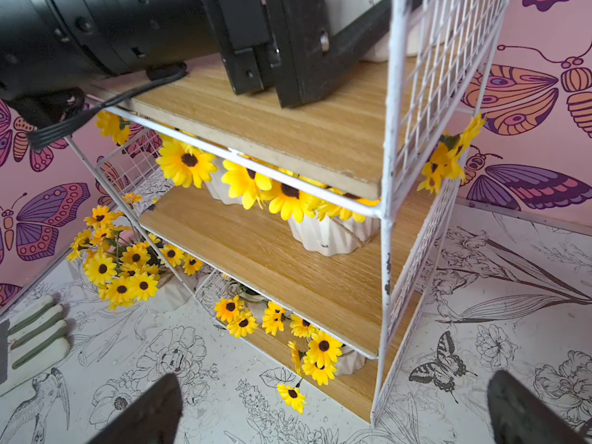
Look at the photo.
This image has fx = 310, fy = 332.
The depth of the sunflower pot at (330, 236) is 26 cm.
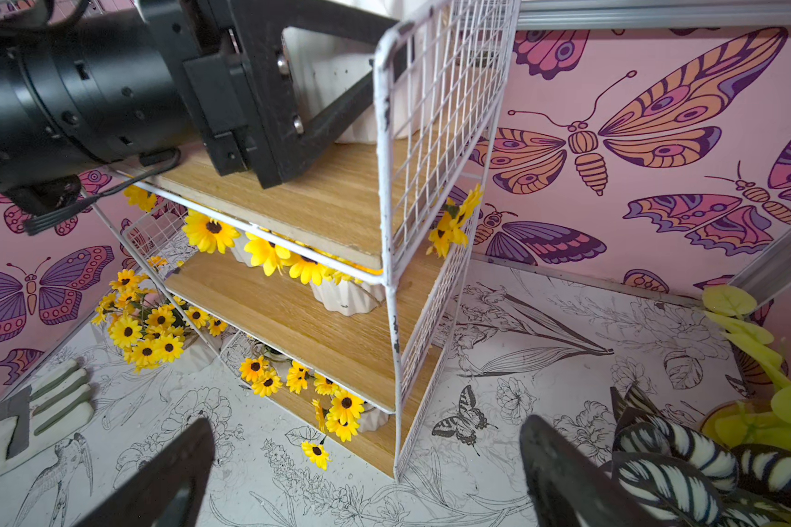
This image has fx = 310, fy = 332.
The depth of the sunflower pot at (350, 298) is 27 cm.
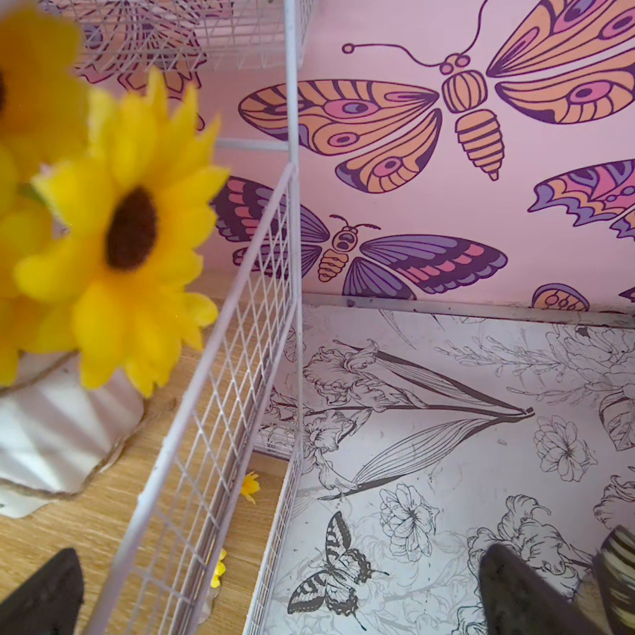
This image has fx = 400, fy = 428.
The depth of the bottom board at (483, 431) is 43 cm.
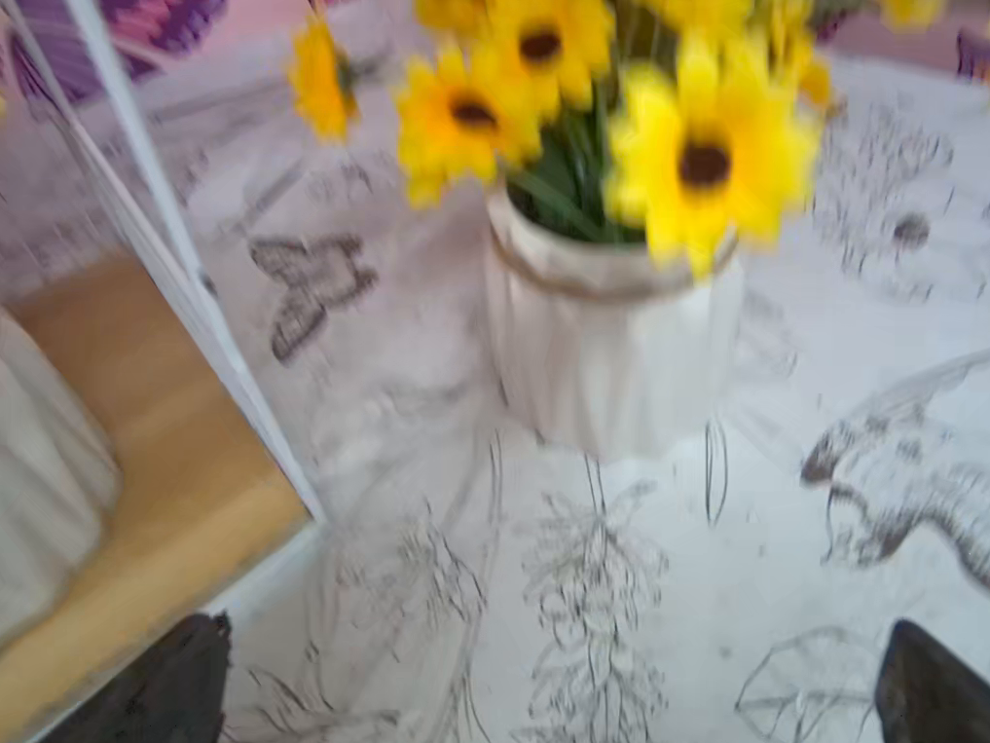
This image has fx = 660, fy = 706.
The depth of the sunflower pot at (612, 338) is 19 cm.
